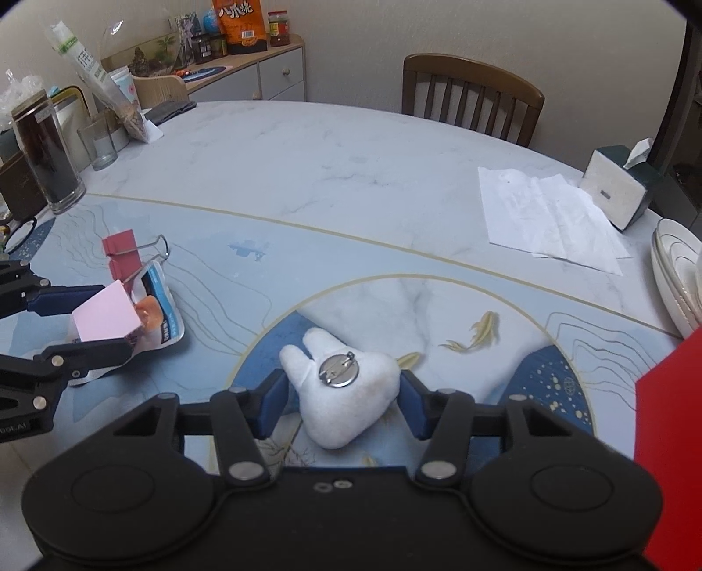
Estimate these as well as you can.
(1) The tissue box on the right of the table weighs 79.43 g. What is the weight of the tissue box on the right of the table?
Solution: The tissue box weighs 79.43 g.
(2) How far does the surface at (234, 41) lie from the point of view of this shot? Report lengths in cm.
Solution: 74.6 cm
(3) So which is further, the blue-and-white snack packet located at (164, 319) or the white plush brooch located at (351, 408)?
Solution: the blue-and-white snack packet
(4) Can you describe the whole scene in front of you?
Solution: A black gripper is holding a small white plush item with a round metal pin over a large table with a marble-look and blue patterned top. Another black gripper at the left is by a pink-and-red clip and a small packet. Around the table are a wooden chair, a tissue box with some white paper, stacked dishes, and a cabinet with jars and an orange bag.
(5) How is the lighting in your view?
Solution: Soft, fairly even indoor light.
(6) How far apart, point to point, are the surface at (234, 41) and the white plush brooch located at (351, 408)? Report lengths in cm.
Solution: 111.2 cm
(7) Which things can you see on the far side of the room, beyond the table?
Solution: A wooden chair, a cabinet, jars and an orange bag.
